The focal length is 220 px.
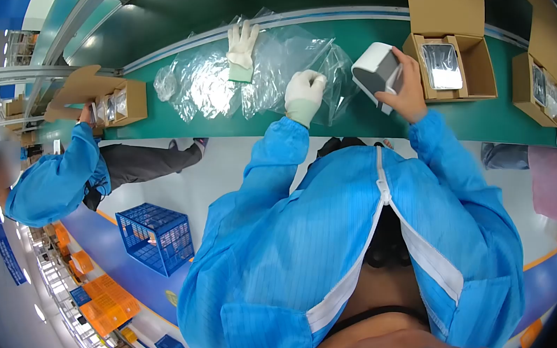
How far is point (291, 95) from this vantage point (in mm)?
384

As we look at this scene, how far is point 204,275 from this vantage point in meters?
0.173

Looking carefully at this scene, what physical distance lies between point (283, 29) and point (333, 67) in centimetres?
17.6

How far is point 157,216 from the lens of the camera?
1855mm

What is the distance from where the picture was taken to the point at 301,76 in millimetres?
382

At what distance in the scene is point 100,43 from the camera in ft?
2.665

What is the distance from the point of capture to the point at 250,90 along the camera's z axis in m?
0.547

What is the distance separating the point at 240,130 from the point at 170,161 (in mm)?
898

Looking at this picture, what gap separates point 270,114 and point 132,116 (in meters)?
0.536

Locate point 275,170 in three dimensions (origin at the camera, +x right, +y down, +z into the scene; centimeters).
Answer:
(-0.6, -0.6, 37.7)

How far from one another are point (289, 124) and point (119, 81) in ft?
2.407

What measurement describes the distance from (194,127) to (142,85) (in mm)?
323

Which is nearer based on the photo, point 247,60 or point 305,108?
point 305,108

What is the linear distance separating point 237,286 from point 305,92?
1.096 ft

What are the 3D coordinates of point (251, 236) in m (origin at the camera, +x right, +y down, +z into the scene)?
(-0.029, 0.069, 0.228)

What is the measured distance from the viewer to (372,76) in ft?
1.088

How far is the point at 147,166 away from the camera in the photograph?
3.730 feet

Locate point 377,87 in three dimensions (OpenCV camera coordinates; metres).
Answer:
(0.184, -0.152, 0.341)

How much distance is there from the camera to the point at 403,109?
318mm
